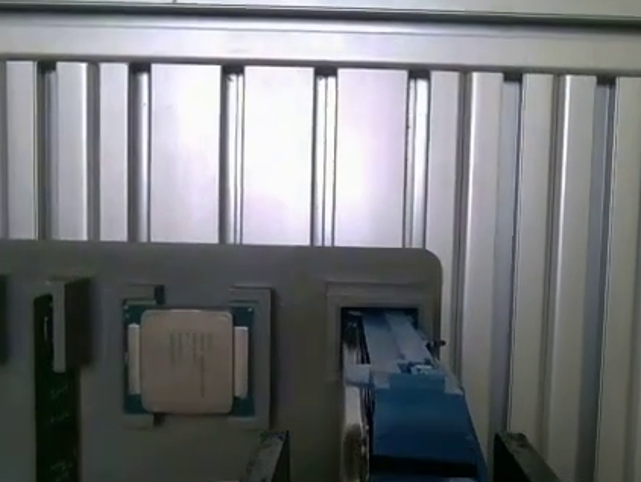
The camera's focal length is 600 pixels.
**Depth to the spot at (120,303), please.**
Approximately 0.24 m.

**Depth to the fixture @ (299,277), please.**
Approximately 0.24 m.

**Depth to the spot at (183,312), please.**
Approximately 0.23 m.

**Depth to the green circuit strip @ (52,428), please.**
Approximately 0.23 m.

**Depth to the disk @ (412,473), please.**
Approximately 0.11 m.

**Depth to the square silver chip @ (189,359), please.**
Approximately 0.23 m.

